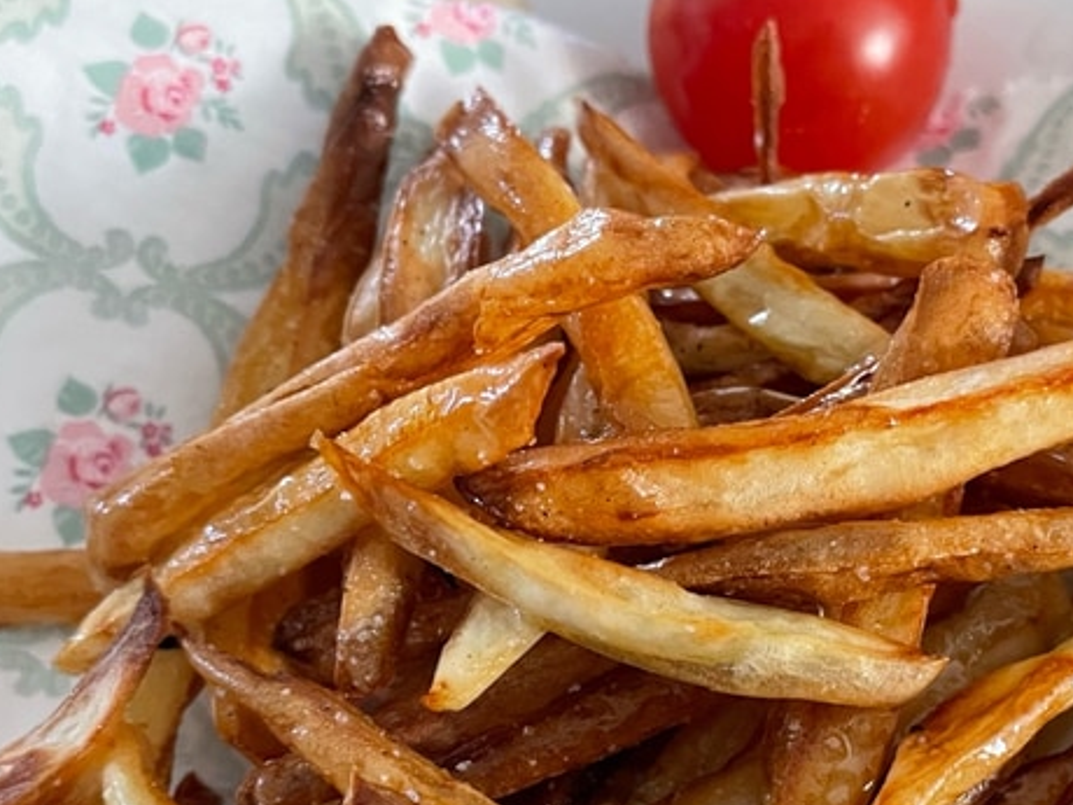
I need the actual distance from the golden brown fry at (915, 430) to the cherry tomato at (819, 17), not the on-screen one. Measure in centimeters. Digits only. 10.0
